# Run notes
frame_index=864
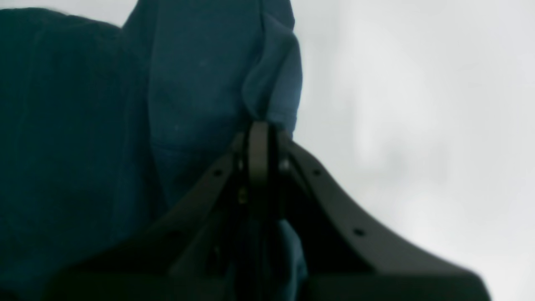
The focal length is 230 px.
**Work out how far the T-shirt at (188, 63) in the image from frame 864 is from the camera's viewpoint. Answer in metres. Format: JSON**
{"value_m": 0.137}

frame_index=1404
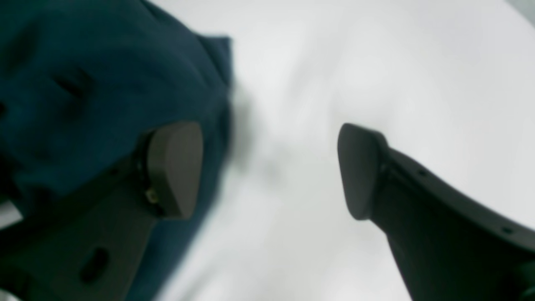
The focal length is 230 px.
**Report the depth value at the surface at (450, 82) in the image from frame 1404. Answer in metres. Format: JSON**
{"value_m": 0.310}

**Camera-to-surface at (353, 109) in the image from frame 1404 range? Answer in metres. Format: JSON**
{"value_m": 0.276}

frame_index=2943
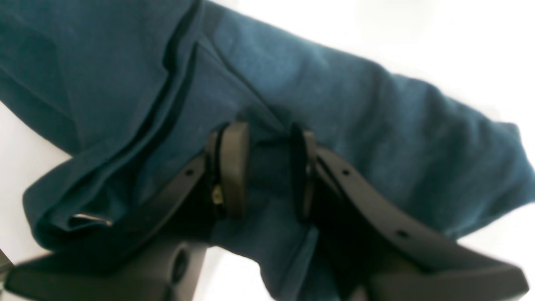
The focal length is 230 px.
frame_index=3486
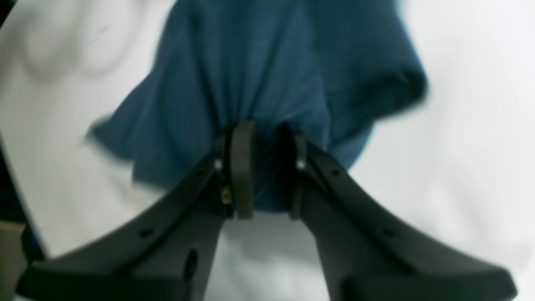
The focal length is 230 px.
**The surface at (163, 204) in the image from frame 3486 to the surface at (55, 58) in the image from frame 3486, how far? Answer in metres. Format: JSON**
{"value_m": 0.301}

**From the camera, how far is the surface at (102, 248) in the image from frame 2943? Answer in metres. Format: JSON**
{"value_m": 0.051}

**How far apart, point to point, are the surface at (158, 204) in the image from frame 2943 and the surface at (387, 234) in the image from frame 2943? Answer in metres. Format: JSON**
{"value_m": 0.063}

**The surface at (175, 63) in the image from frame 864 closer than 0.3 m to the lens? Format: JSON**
{"value": true}

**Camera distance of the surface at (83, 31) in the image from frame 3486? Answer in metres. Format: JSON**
{"value_m": 0.245}

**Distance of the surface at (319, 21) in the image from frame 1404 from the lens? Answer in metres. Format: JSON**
{"value_m": 0.284}

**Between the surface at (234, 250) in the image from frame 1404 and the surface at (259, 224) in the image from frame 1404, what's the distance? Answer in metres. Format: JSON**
{"value_m": 0.036}

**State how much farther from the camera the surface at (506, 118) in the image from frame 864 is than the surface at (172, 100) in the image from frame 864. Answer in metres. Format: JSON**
{"value_m": 0.052}

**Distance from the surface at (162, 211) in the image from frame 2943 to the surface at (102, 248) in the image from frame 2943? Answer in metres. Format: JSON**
{"value_m": 0.017}

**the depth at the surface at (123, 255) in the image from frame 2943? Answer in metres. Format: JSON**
{"value_m": 0.050}

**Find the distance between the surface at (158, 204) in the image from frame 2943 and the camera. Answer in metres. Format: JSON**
{"value_m": 0.068}

